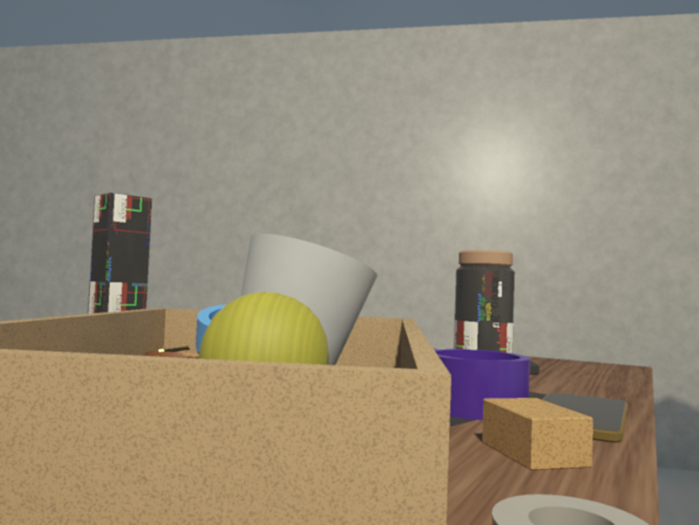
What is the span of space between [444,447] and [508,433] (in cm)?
18.8

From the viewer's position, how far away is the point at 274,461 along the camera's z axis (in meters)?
0.207

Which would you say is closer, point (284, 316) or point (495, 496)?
point (284, 316)

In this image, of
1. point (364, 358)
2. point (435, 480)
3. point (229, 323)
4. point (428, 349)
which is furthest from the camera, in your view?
point (364, 358)

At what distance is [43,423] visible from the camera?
214 millimetres

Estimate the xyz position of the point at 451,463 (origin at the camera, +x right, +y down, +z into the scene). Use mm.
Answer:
(62, 122, 355)

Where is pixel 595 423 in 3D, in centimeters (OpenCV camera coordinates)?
(18.6, 12.2, 44.1)

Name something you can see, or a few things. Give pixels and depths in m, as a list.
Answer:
- box (538, 433): 0.349 m
- jar (484, 301): 0.582 m

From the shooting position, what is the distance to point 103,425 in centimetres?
21.3

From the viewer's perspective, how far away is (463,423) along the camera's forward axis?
0.462m

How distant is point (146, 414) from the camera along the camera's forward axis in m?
0.212

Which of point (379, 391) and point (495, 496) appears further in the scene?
point (495, 496)

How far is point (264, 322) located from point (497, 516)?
0.400 feet

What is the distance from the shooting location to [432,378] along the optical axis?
20.5cm

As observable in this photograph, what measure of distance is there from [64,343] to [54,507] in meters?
0.219

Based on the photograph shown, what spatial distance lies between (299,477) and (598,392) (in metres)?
0.524

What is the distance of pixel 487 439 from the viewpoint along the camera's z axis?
40.0cm

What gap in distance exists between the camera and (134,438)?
211mm
